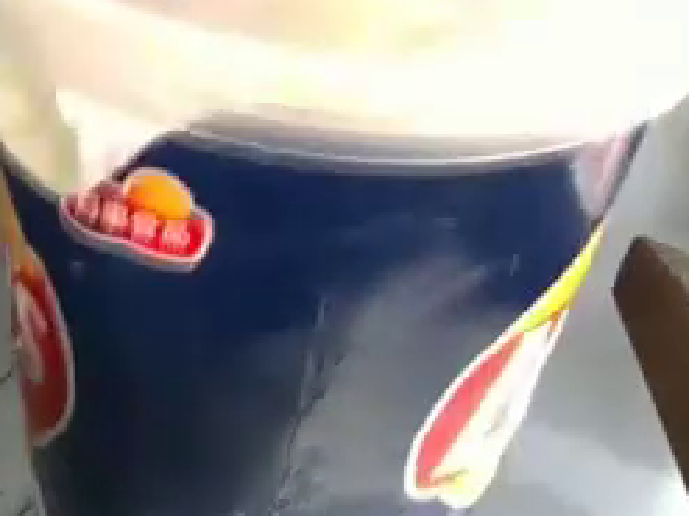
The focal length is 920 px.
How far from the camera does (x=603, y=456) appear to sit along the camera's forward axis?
28.1 cm

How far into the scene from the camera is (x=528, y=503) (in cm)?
26.0

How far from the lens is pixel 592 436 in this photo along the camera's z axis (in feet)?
0.939

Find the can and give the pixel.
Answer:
[330,327]

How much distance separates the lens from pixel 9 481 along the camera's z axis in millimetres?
234

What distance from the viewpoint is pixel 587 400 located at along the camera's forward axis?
29.7cm
